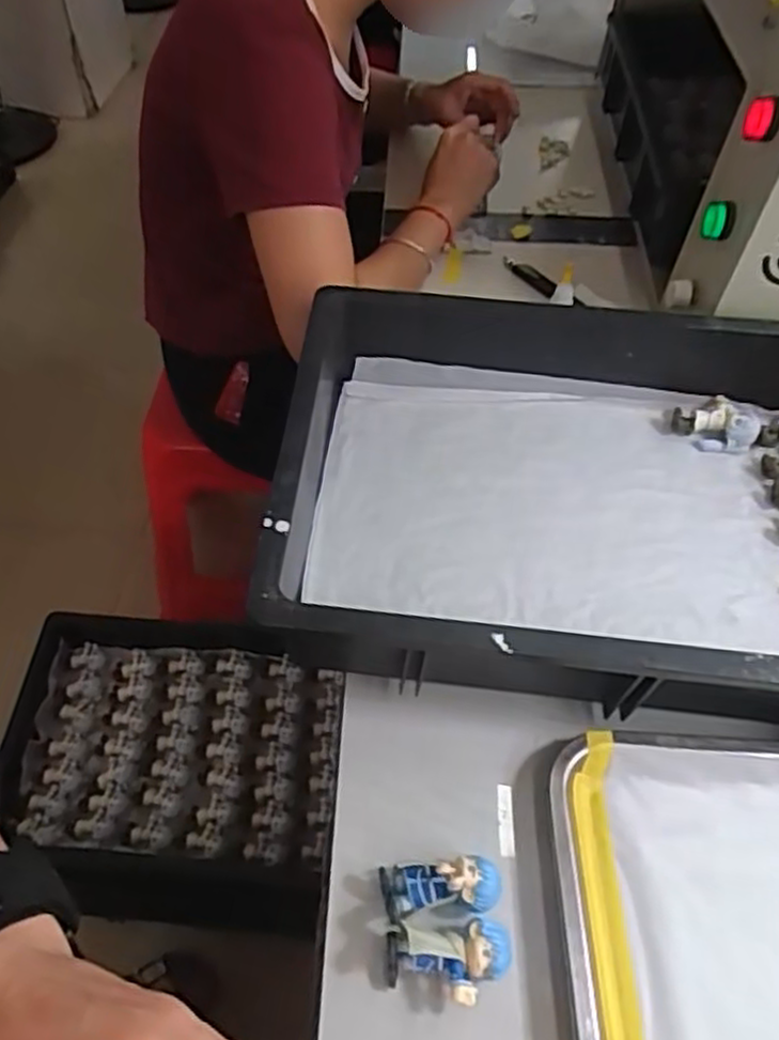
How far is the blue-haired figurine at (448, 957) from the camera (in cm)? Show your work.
Edge pixels: (385, 962), (510, 962)
True span ≈ 6.4 cm
Apparent span = 510 − 385 = 125 px
Focal length ≈ 750 px
Distance from the camera = focal length × true span ÷ apparent span = 750 × 6.4 ÷ 125 = 38.4 cm
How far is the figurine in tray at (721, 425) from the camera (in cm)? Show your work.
Edge pixels: (674, 408), (753, 446)
True span ≈ 7.2 cm
Apparent span = √((753 − 674)² + (446 − 408)²) = 88 px
Distance from the camera = focal length × true span ÷ apparent span = 750 × 7.2 ÷ 88 = 61.4 cm
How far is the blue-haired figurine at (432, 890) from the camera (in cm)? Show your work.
Edge pixels: (380, 894), (500, 882)
True span ≈ 6.5 cm
Apparent span = √((500 − 380)² + (894 − 882)²) = 121 px
Distance from the camera = focal length × true span ÷ apparent span = 750 × 6.5 ÷ 121 = 40.3 cm
